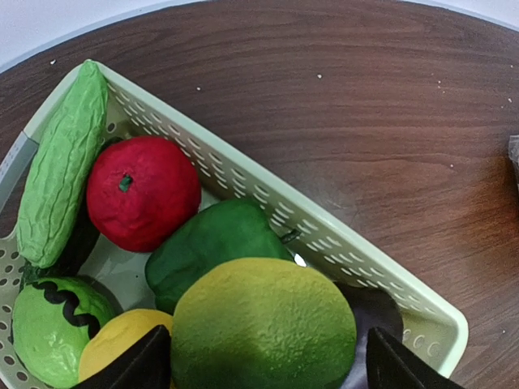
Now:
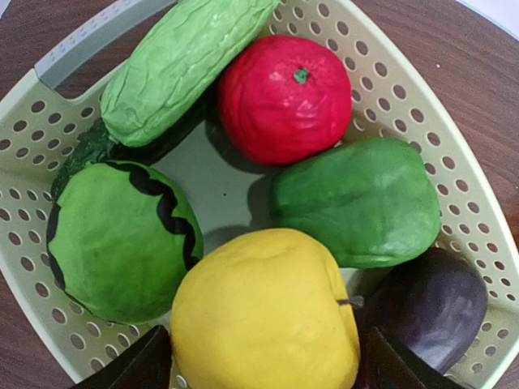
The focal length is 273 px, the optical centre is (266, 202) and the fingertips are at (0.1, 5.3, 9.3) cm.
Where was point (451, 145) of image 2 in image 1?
[275, 192]
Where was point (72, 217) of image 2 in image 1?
[18, 328]
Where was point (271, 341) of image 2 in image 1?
out of view
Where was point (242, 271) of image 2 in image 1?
[98, 350]
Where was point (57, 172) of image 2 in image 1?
[18, 287]
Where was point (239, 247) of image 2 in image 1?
[102, 332]
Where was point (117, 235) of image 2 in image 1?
[43, 336]
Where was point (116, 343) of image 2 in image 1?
out of view
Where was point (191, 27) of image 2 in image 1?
[42, 177]
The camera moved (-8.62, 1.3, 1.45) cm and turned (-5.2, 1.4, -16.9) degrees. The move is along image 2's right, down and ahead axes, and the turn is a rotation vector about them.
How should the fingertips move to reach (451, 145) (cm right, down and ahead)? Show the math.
In image 1: (275, 192)
Lens distortion: too large to triangulate
Estimated depth ≈ 11.0 cm
Right of the camera ≈ 9.0 cm
Down from the camera ≈ -2.8 cm
Offset = (right, down, depth) - fingertips = (9.0, -2.8, 11.0) - (0.1, 5.3, 9.3) = (8.9, -8.1, 1.7) cm
Would closing now pinch that exact spot? no
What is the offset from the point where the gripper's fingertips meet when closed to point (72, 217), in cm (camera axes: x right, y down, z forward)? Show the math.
In image 1: (18, 328)
Lens distortion: too large to triangulate
Estimated depth ≈ 8.8 cm
Right of the camera ≈ -7.6 cm
Down from the camera ≈ 0.6 cm
Offset = (right, down, depth) - fingertips = (-7.6, 0.6, 8.8) - (0.1, 5.3, 9.3) = (-7.7, -4.7, -0.5) cm
Would closing now pinch that exact spot? no
